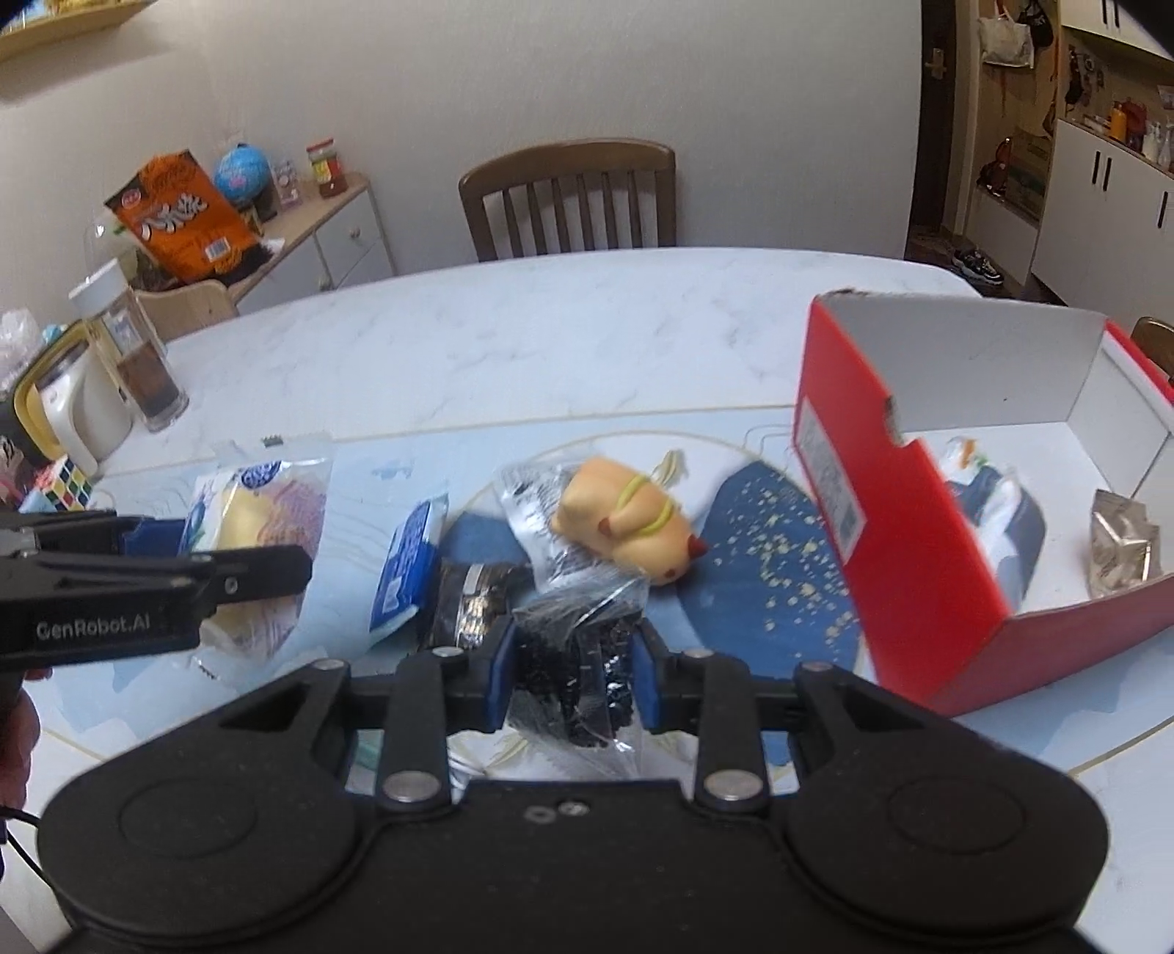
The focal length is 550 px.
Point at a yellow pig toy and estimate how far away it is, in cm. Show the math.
Position in the image: (613, 511)
Endpoints: (568, 486), (699, 556)
Span in the image = sqrt((699 - 568)**2 + (556 - 486)**2) = 149 px
True span ~ 7.3 cm
Depth = focal length * true span / span in the image = 550 * 7.3 / 149 = 26.9 cm
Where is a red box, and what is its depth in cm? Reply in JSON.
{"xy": [1009, 389], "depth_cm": 30.0}
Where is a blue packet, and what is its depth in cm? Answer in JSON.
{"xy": [401, 594], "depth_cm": 26.5}
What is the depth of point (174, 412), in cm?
48.7
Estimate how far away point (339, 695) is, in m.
0.08
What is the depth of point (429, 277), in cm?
60.1
